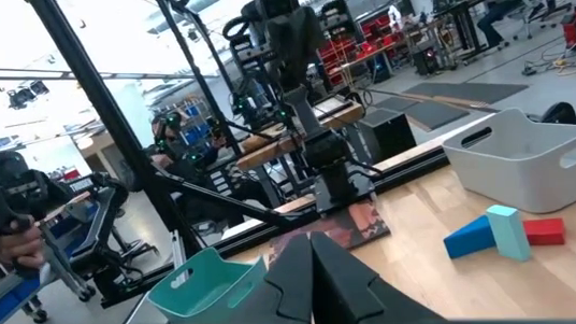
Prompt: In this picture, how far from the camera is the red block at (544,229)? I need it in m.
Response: The camera sees the red block at (544,229) at a depth of 0.383 m.

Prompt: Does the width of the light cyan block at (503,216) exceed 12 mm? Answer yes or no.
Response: Yes.

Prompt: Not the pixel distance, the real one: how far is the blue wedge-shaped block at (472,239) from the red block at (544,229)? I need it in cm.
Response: Measured in 3D, the distance from the blue wedge-shaped block at (472,239) to the red block at (544,229) is 7.3 cm.

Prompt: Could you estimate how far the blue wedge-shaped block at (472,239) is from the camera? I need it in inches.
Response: The blue wedge-shaped block at (472,239) sits 16.4 in from the camera.

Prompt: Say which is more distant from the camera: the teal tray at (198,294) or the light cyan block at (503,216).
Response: Comparing how far the teal tray at (198,294) and the light cyan block at (503,216) are from the camera, the farther is the teal tray.

